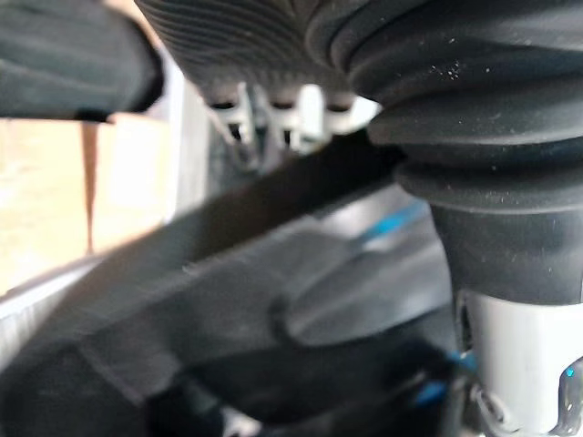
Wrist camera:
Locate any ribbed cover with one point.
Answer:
(272,35)
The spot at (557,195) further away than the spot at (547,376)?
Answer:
no
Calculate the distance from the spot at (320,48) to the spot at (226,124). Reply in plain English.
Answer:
7.8 centimetres or so.
